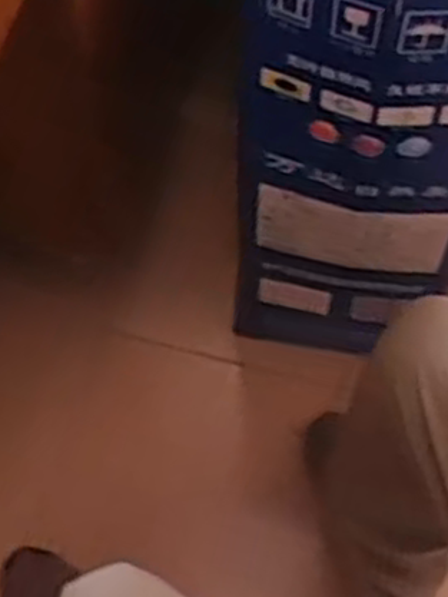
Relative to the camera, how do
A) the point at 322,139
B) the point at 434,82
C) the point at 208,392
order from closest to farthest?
1. the point at 434,82
2. the point at 322,139
3. the point at 208,392

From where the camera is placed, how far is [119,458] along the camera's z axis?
3.971 feet

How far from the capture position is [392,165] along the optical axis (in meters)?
0.796

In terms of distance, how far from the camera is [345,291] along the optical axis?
3.348 ft

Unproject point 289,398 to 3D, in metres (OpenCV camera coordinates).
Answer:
(0.078, 0.120, 1.216)

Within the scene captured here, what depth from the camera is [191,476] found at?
4.036 feet

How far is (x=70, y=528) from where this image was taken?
1.208m

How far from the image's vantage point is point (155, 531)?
1232mm

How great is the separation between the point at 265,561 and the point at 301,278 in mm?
419

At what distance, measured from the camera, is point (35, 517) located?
1.192m

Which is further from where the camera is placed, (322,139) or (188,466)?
(188,466)

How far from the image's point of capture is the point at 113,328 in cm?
115.8

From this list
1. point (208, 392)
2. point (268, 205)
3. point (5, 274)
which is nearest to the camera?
point (268, 205)

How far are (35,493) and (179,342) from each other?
0.248m

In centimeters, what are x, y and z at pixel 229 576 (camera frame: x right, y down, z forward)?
(0.6, 33.9, 124.8)

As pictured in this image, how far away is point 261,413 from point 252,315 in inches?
6.31

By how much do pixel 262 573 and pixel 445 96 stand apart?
73.7cm

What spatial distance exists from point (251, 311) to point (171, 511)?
29.3 centimetres

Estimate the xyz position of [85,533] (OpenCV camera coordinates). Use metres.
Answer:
(-0.167, 0.281, 1.211)

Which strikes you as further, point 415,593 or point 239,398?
point 239,398

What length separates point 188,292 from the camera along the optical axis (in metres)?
1.146

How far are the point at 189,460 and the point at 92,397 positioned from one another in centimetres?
14.5

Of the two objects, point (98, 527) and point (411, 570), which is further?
point (98, 527)
